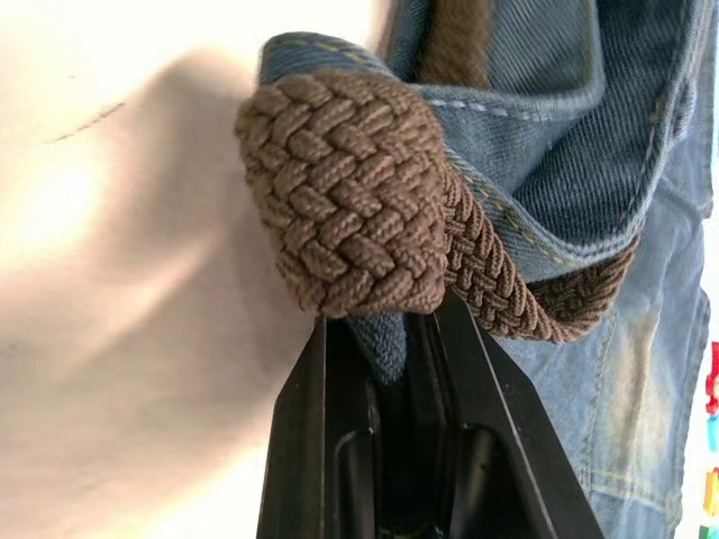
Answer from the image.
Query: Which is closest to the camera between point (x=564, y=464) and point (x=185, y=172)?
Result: Point (x=564, y=464).
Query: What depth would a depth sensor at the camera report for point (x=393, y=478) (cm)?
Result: 6.4 centimetres.
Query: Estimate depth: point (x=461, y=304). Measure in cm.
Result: 7.3 centimetres.
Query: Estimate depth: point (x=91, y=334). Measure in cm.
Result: 8.0 centimetres.
